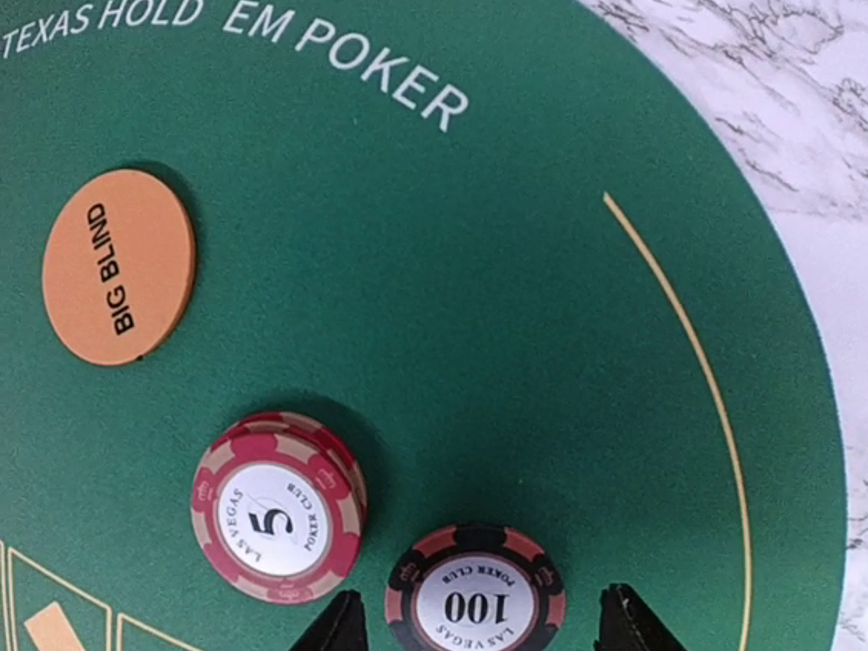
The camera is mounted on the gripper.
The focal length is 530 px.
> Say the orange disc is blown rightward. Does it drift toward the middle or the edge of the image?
The middle.
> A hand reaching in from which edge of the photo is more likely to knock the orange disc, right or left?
Left.
